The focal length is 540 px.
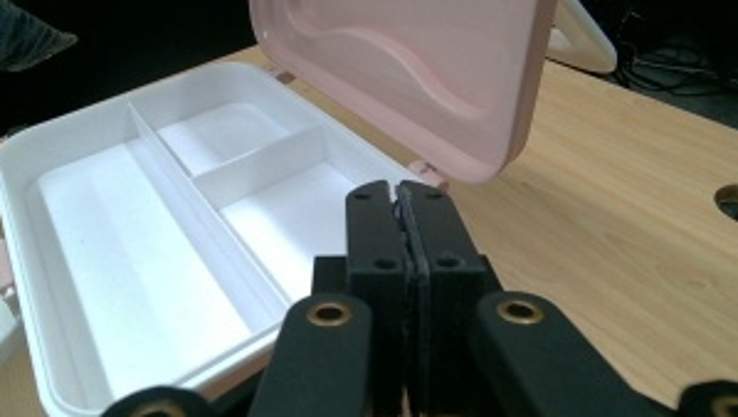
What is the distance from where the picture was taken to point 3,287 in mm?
206

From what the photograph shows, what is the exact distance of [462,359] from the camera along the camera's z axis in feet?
0.265

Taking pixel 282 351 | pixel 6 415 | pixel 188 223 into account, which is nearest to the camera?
pixel 282 351

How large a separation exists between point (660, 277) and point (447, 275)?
1.052ft

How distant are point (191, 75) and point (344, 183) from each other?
5.30 inches

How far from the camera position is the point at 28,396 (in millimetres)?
318

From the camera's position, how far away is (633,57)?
187.7 centimetres

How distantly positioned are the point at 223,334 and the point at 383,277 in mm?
154

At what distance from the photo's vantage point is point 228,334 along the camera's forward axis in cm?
21.5

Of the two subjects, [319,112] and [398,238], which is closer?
[398,238]

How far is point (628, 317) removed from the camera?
0.327m

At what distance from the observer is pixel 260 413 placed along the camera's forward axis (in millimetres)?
54

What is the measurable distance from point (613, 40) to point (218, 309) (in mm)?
1947

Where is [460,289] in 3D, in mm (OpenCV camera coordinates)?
(13, 12, 80)

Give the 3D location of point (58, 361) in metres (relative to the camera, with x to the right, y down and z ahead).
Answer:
(-0.107, 0.052, 0.181)

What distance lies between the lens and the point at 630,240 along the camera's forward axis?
1.227 feet

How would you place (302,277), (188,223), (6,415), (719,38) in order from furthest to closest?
(719,38)
(6,415)
(188,223)
(302,277)

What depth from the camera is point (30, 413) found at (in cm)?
30.9

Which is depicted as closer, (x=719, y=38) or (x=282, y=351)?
(x=282, y=351)

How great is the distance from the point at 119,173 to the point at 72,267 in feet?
0.237

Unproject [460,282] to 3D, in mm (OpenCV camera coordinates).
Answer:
(13, 11, 80)

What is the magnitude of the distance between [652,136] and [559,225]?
14.6cm

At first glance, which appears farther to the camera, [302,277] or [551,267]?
[551,267]
